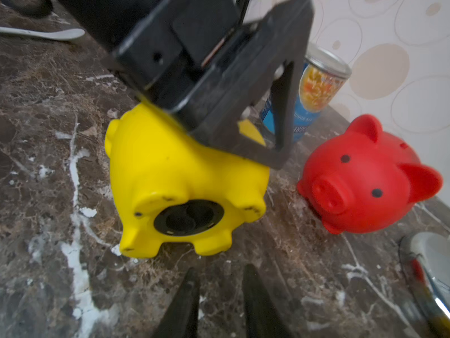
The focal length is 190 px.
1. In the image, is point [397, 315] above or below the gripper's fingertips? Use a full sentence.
In the image, point [397, 315] is below the gripper's fingertips.
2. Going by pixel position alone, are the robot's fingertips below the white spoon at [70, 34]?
Yes.
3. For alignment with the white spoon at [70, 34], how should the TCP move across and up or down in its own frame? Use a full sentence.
The alignment correction needed for the white spoon at [70, 34] in the gripper frame is 222 mm to the left and 128 mm up.
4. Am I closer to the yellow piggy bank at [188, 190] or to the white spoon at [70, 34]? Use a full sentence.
Of the white spoon at [70, 34] and the yellow piggy bank at [188, 190], the fingertips are closer to the yellow piggy bank.
